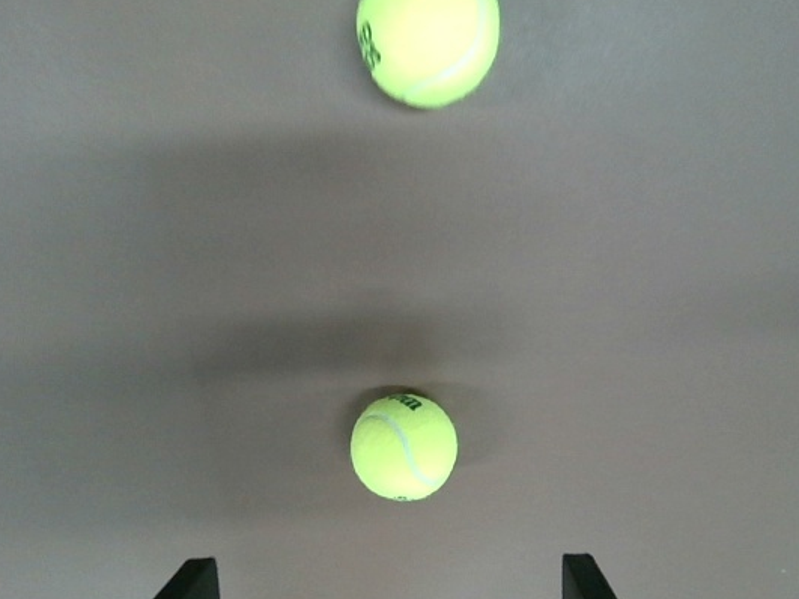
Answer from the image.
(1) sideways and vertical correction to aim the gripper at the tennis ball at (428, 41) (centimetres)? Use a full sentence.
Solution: Lining the jaws up with the tennis ball at (428, 41) requires a translation of 1 cm to the right and 18 cm up.
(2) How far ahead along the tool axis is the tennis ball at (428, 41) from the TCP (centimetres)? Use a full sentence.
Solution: Only counting the approach direction, the tennis ball at (428, 41) is forward of the fingertip plane by 11 cm.
